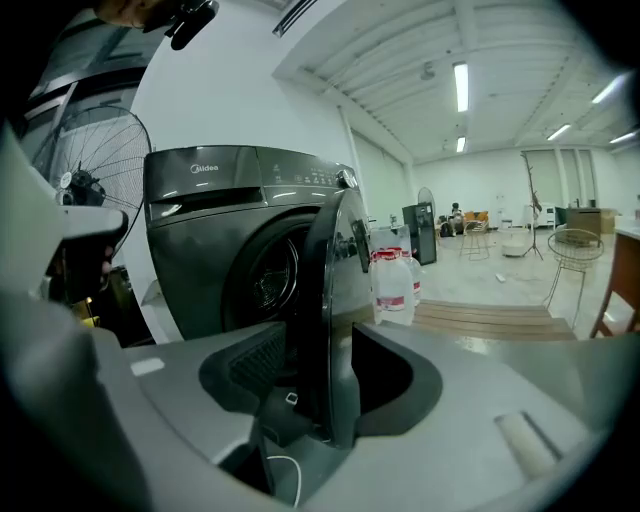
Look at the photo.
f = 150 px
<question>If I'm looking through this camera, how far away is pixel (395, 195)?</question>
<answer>Around 11.7 ft</answer>
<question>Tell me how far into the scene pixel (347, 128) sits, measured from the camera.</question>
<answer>Around 6.0 ft</answer>
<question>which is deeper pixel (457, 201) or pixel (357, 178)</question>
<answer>Pixel (457, 201)</answer>
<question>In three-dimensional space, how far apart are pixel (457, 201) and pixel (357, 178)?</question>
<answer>Around 15.0 ft</answer>
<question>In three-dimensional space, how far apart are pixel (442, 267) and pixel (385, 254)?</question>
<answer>Around 6.4 ft</answer>
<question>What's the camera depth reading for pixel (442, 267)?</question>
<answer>Around 6.7 ft</answer>
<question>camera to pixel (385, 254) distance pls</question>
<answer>Around 3.0 ft</answer>
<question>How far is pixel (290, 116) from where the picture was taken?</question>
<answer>Around 3.9 ft</answer>
